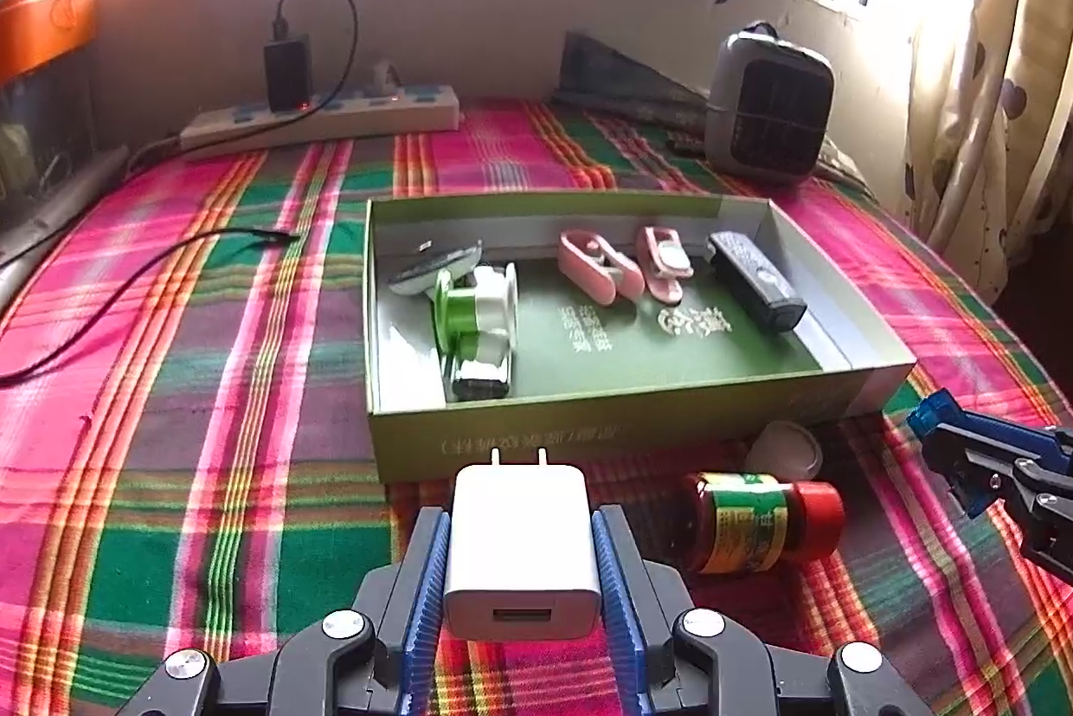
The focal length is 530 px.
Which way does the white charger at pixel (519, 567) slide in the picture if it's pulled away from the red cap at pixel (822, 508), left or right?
left
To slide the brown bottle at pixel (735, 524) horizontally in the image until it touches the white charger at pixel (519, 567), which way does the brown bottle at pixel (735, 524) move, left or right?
left
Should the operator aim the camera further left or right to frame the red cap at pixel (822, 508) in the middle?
right
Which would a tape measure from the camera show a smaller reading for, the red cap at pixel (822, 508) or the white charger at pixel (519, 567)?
the white charger
